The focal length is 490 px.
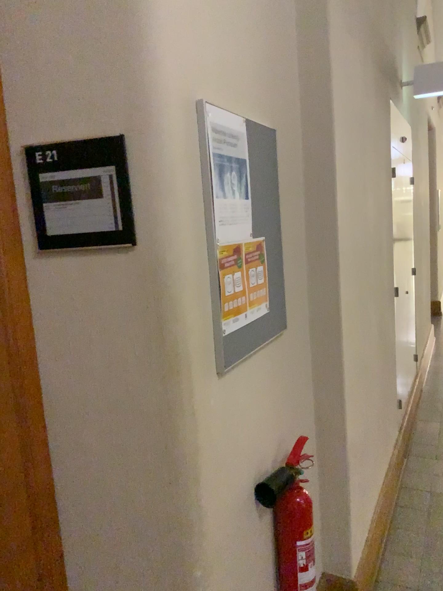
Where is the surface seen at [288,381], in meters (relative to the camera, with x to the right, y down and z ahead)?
(0.21, 0.29, 1.54)

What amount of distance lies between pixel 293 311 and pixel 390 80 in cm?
195

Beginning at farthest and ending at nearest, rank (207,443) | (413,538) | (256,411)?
(413,538) > (256,411) > (207,443)

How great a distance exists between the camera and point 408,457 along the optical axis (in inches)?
122

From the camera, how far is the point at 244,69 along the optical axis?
4.21ft

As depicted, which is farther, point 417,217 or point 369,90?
point 417,217

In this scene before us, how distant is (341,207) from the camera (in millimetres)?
1834

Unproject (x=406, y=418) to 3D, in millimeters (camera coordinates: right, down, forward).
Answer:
(1299, 902, 3424)

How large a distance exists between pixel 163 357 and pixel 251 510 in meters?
0.61

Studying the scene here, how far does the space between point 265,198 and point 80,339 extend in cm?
64

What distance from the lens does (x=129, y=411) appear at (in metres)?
1.02

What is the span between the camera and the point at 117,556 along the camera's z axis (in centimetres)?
108

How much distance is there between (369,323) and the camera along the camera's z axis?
2.17 meters

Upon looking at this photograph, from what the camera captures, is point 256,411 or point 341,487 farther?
point 341,487

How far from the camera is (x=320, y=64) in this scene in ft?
5.39

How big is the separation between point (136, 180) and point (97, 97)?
173 mm

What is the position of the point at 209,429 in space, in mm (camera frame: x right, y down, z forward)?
(-23, 313, 1090)

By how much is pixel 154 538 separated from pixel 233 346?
0.45 m

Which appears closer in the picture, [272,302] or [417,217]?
[272,302]

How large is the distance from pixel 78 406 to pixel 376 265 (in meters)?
1.68

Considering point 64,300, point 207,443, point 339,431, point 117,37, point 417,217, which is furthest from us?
point 417,217

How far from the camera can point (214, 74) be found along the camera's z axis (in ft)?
3.70

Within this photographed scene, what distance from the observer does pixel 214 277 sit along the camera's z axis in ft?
3.57
